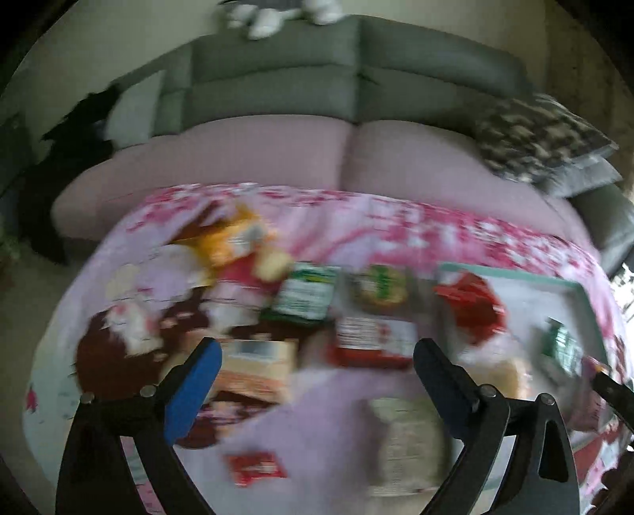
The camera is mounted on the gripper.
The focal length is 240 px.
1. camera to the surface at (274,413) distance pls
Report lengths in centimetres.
Around 17.9 cm.
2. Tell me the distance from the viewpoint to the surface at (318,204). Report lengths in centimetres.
Around 34.9 cm.
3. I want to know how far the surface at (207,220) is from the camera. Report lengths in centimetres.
Around 33.2 cm.
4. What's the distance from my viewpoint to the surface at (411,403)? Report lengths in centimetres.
Around 17.6 cm.
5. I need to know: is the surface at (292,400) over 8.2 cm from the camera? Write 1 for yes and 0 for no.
1
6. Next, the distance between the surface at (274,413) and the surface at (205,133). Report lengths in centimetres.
Around 84.7 cm.
